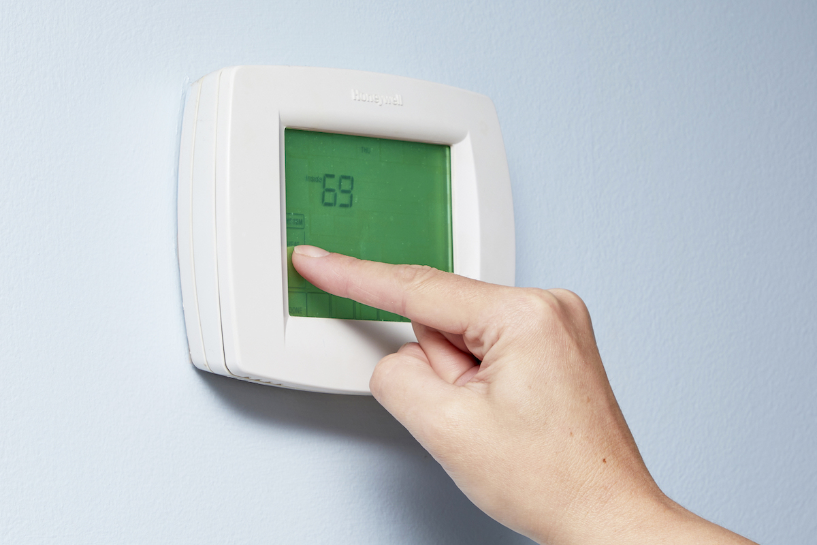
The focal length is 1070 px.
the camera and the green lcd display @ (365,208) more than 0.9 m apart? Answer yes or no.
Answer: No
